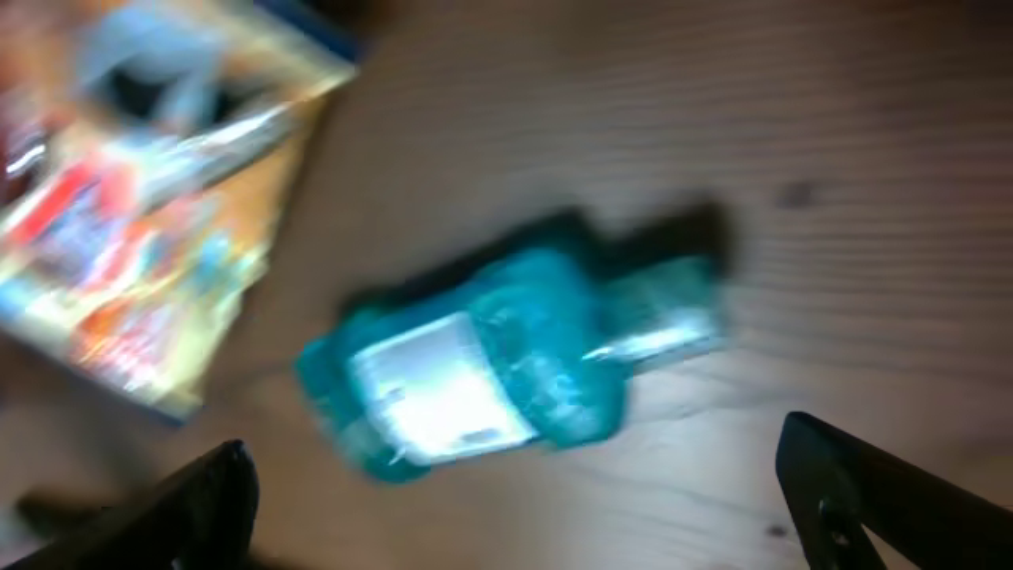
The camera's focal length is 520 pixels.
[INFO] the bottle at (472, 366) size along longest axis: 6.3 inches
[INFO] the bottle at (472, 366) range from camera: 6.8 inches
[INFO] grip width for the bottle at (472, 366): 3.0 inches
